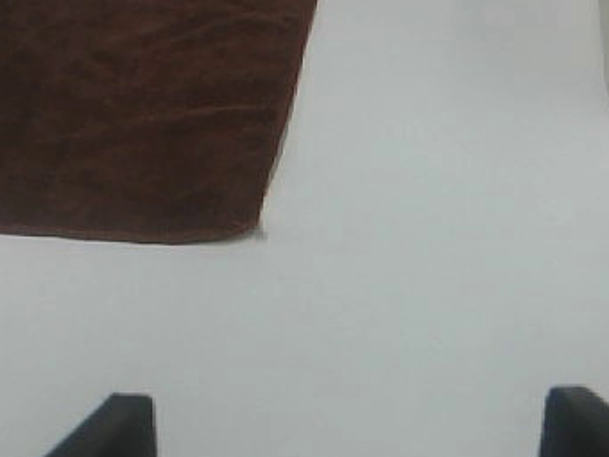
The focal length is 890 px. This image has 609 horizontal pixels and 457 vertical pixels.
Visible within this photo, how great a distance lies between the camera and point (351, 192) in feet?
1.465

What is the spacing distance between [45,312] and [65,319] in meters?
0.010

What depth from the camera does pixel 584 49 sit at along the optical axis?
1.635 ft

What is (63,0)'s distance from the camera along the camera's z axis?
52.1 centimetres

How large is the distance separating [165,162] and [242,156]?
0.039m

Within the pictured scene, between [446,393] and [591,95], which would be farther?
[591,95]

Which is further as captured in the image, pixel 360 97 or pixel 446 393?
pixel 360 97

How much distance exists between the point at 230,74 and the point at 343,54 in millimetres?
64

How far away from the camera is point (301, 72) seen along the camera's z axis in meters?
0.492

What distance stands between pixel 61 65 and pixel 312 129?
14.2 cm

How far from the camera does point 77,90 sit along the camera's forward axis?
1.588 feet

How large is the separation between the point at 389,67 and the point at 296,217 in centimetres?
11.3

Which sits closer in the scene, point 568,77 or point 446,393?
point 446,393

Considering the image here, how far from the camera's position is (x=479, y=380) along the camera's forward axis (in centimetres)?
38.6

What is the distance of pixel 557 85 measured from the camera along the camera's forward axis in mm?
483

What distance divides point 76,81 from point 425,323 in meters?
0.231

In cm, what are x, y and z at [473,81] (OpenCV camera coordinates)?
(9.3, -8.0, 48.6)

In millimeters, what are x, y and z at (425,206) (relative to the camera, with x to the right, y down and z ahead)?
(60, -11, 438)

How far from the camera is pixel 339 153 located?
0.462 meters

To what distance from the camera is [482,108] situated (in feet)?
1.558

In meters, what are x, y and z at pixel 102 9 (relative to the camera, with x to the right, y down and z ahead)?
(-0.115, -0.125, 0.517)
